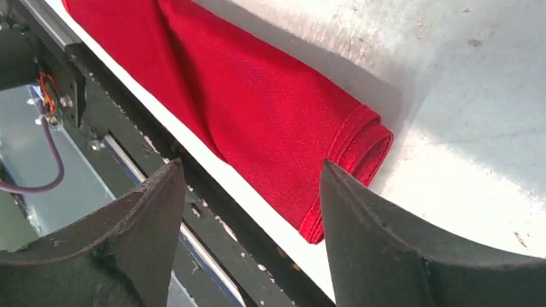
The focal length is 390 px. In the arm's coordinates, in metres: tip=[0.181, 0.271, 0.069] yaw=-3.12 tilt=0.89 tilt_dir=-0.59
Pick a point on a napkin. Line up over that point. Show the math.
Napkin: at (231, 87)
Where the gripper would land: (316, 134)
Error right in the picture: about -0.057 m
Error up in the picture: about 0.008 m
Picture right, in the arm's axes = (cos(yaw), sin(yaw)) = (cos(-3.12), sin(-3.12)) = (-1.000, -0.022)
Picture up, in the arm's axes = (-sin(yaw), cos(yaw)) = (0.022, -1.000)
Move = error right * picture right + error up * picture up = -0.057 * (-1.000, -0.022) + 0.008 * (0.022, -1.000) = (0.057, -0.007) m
Target = tip + move = (0.181, 0.271) + (0.057, -0.007) = (0.238, 0.264) m
Distance to move = sqrt(0.057^2 + (-0.007)^2) = 0.057 m
Lined up before moving (within 0.02 m)? 0.057 >= 0.02, so no
